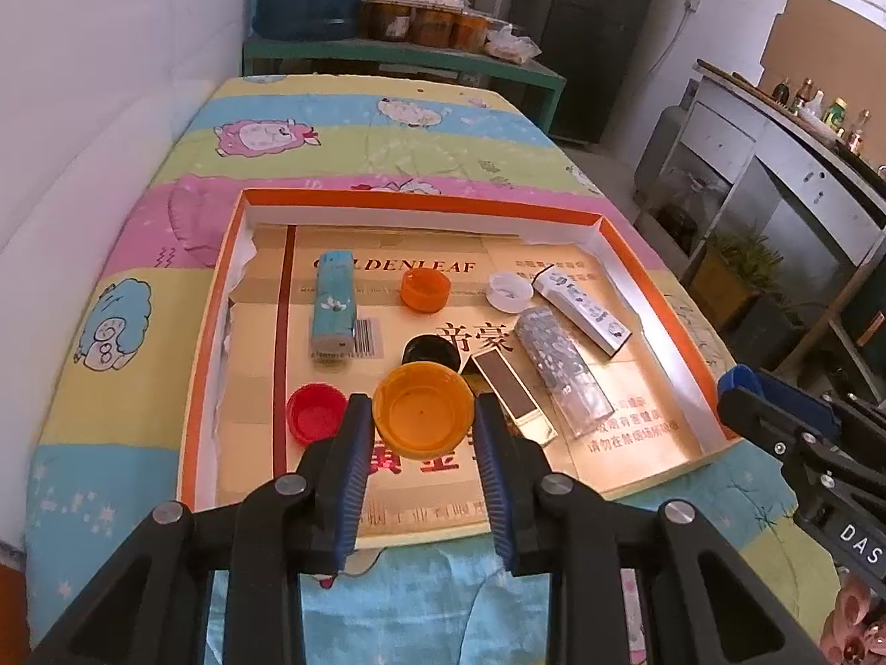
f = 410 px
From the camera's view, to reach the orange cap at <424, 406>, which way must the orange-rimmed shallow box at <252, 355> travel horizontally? right
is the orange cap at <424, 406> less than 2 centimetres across no
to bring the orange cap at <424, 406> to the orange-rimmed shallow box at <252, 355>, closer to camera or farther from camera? farther
